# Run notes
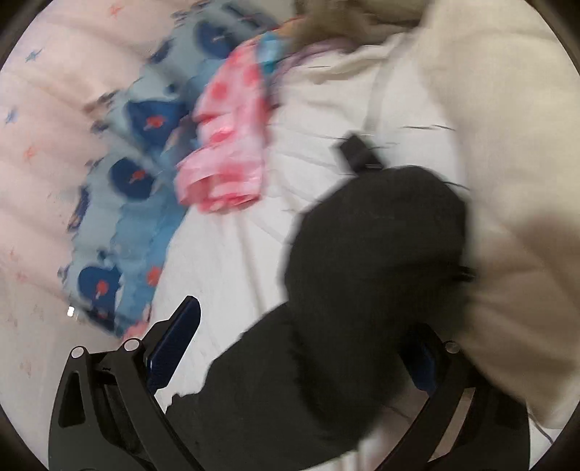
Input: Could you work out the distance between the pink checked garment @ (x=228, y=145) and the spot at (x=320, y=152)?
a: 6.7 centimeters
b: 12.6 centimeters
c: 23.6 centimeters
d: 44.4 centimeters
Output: c
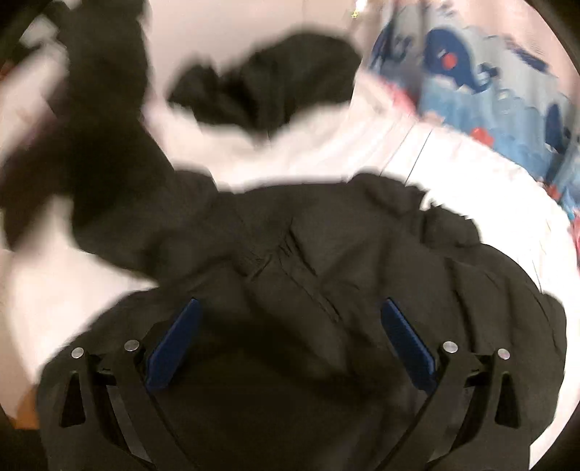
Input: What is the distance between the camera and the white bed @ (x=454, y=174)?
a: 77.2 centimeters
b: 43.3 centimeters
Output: b
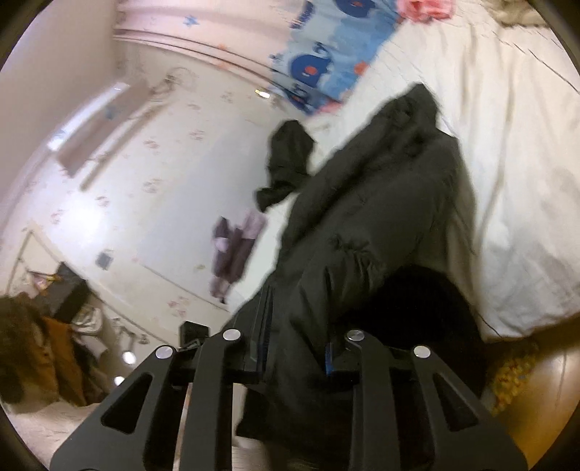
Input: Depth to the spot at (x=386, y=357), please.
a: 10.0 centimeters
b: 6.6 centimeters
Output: b
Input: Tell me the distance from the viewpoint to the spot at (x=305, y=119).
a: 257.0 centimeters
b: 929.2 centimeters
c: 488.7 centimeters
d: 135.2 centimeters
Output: d
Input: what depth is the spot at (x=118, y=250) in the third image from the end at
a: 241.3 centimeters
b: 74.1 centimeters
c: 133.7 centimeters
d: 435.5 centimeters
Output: b
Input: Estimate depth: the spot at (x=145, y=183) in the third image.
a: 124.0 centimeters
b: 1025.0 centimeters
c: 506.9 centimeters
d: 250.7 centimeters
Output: a
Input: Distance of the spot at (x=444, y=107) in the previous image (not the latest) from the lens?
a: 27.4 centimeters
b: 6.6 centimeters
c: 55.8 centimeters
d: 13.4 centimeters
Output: c
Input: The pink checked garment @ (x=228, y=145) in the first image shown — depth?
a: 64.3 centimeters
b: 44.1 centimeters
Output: b
